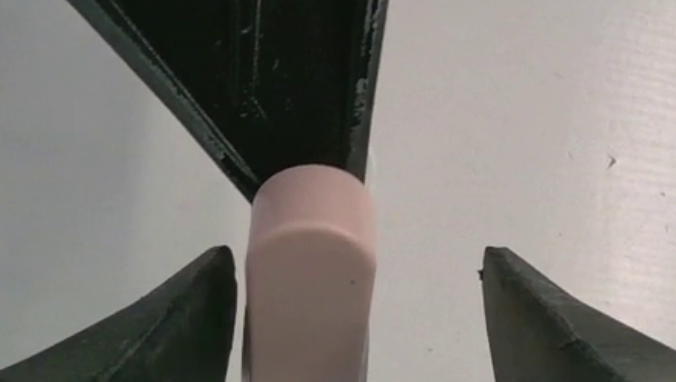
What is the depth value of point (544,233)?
29.7 centimetres
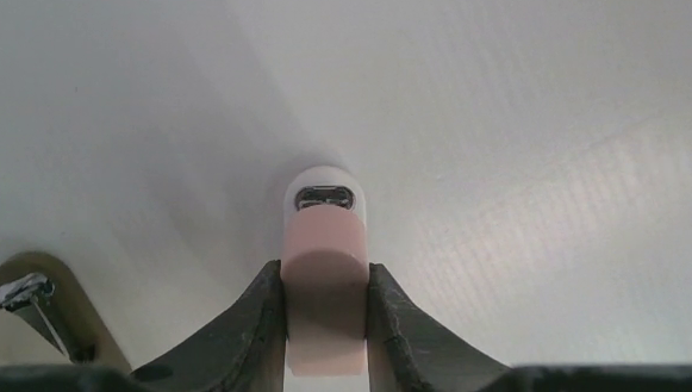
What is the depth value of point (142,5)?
15.7 centimetres
